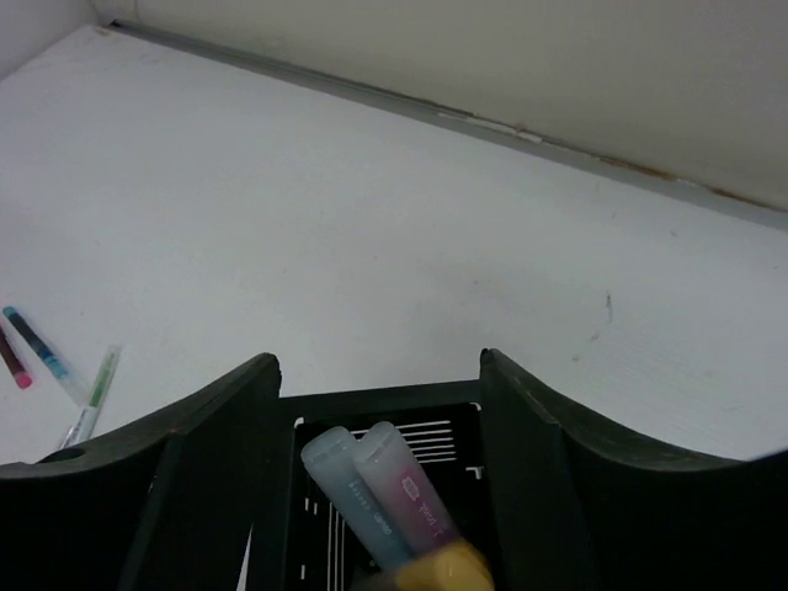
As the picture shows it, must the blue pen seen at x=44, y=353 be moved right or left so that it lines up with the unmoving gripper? Right
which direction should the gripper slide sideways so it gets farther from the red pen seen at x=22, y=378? Right
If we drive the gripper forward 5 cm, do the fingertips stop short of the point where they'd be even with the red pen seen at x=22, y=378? Yes
